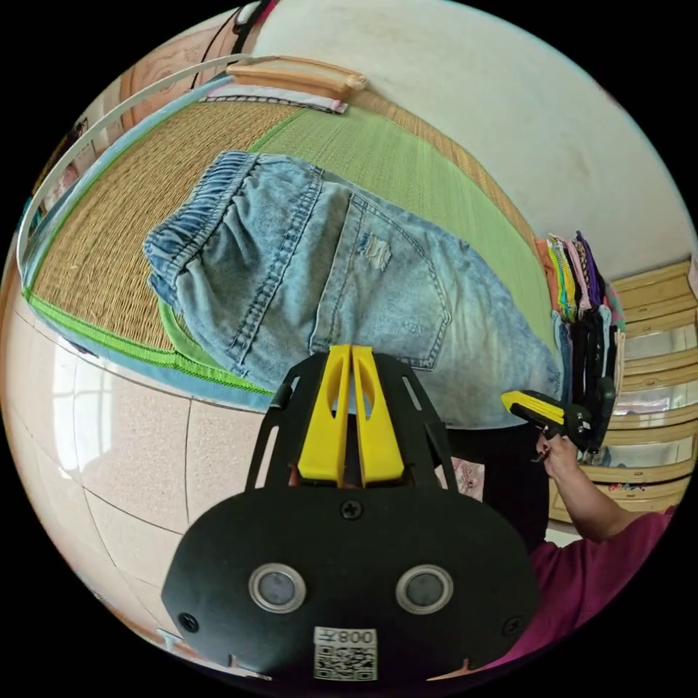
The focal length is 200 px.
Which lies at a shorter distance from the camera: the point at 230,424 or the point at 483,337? point at 483,337
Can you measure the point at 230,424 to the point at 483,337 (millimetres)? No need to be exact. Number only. 1424
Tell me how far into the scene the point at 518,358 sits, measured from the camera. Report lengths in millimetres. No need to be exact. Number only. 674
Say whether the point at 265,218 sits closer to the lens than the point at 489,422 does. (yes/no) Yes
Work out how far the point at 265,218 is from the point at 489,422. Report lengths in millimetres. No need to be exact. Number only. 758
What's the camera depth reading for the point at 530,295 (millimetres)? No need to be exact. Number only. 891
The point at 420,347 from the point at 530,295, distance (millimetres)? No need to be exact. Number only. 1054
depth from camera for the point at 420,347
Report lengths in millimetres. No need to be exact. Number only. 439
